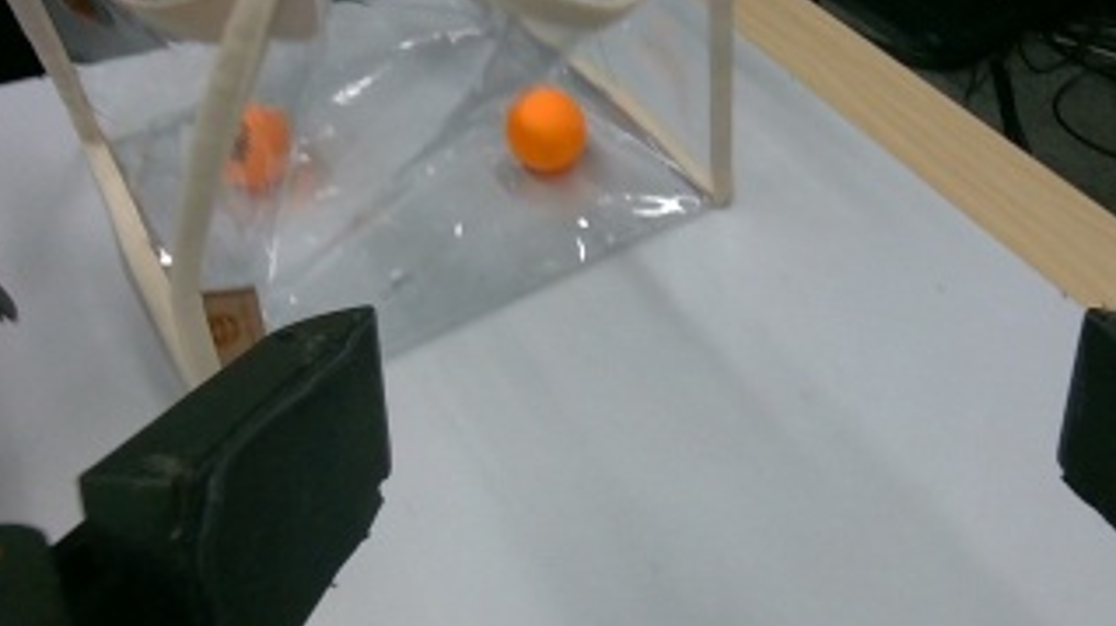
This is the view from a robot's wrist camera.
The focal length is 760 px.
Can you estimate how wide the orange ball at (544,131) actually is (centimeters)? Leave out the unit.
3.8

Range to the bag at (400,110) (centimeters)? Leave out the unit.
41.7

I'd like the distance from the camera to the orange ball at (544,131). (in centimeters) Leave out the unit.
36.8

